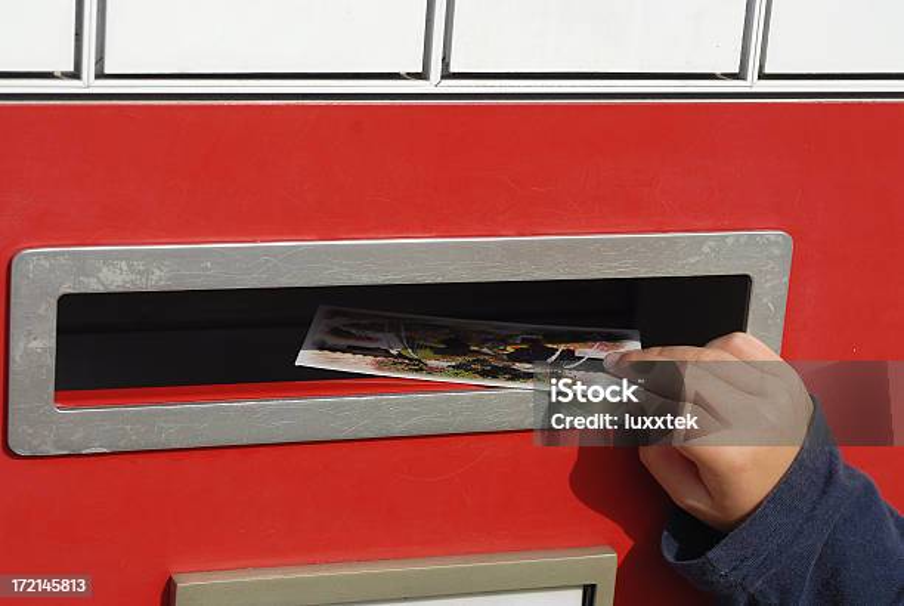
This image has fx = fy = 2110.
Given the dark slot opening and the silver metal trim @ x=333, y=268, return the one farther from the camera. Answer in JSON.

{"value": "dark slot opening"}

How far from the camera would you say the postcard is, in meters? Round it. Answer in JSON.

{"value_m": 0.89}

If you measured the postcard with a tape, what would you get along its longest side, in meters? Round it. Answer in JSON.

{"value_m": 0.14}

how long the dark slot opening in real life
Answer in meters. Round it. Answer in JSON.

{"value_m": 0.32}

